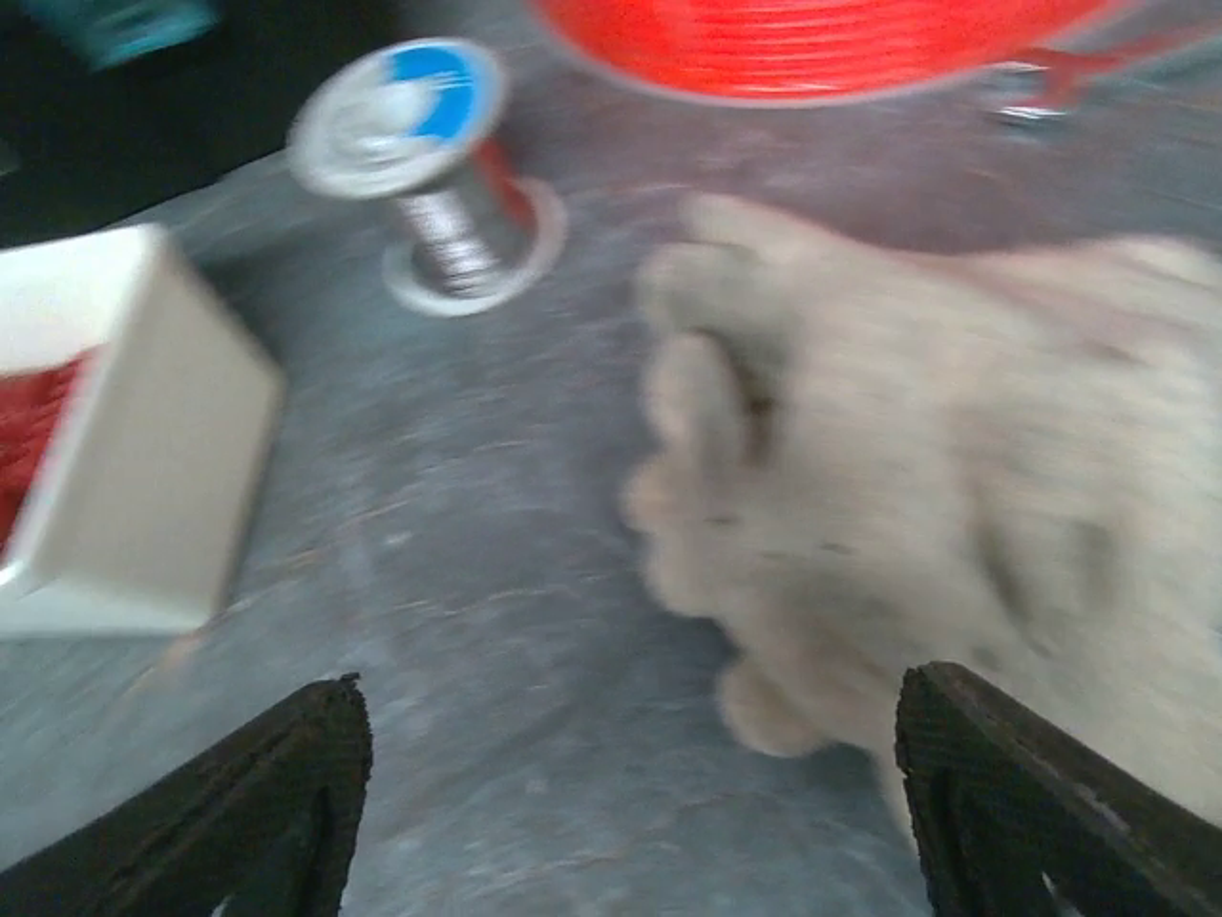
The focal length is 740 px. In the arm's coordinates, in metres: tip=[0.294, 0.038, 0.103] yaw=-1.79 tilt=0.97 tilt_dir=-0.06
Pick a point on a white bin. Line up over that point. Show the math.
White bin: at (125, 539)
Spot straight below the gripper: (708, 773)
Error right in the picture ≈ -0.150 m
Error up in the picture ≈ 0.057 m
Picture right, in the arm's axes = (cos(yaw), sin(yaw)) = (cos(-1.79), sin(-1.79)) = (-0.217, -0.976)
Picture up, in the arm's axes = (-sin(yaw), cos(yaw)) = (0.976, -0.217)
Move = error right · picture right + error up · picture up = -0.150 · (-0.217, -0.976) + 0.057 · (0.976, -0.217) = (0.088, 0.134) m
Target = tip + move = (0.294, 0.038) + (0.088, 0.134) = (0.382, 0.172) m
Length of the move = √(0.088² + 0.134²) = 0.160 m
Lined up already (within 0.02 m)? 0.160 ≥ 0.02, so no
